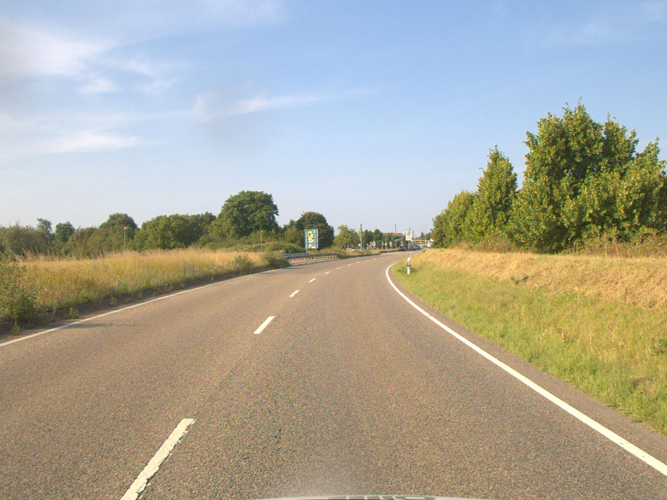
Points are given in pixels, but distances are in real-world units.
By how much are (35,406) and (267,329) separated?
6239 millimetres

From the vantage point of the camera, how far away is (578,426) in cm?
580

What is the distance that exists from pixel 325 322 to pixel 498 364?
5424mm

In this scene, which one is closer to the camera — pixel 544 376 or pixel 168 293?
pixel 544 376

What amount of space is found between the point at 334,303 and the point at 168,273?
27.1 feet

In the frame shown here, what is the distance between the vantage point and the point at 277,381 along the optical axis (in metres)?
7.73

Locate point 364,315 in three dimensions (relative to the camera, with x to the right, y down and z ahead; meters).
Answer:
(0.70, 1.42, 15.23)

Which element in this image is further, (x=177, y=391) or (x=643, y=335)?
(x=643, y=335)

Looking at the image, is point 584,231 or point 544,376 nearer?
point 544,376

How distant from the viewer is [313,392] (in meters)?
7.12

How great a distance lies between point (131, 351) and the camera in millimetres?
9762

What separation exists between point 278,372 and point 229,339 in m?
2.93

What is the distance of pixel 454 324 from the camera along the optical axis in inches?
538

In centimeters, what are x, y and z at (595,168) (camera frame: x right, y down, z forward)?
(957, -283, 2441)

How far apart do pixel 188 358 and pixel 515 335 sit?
5190 millimetres

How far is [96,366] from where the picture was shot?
838cm

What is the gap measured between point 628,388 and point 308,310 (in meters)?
10.3

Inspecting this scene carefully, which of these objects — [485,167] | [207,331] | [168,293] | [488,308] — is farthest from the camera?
[485,167]

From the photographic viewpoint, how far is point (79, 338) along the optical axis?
36.1 ft

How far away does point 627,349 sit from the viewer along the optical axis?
8.94 meters

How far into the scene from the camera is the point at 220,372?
8181 millimetres

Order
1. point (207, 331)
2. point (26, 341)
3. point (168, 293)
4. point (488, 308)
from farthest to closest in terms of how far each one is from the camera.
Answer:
point (168, 293) > point (488, 308) > point (207, 331) > point (26, 341)

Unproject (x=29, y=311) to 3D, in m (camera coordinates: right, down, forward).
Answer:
(-5.55, 1.06, 12.41)
